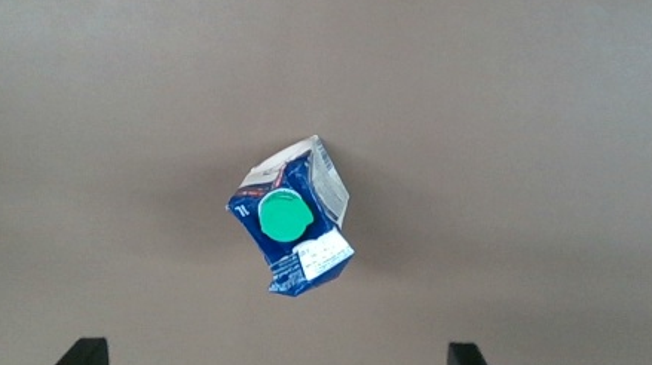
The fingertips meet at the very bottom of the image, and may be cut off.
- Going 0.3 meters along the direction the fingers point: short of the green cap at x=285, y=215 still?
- No
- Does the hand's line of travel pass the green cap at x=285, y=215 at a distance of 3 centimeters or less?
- Yes
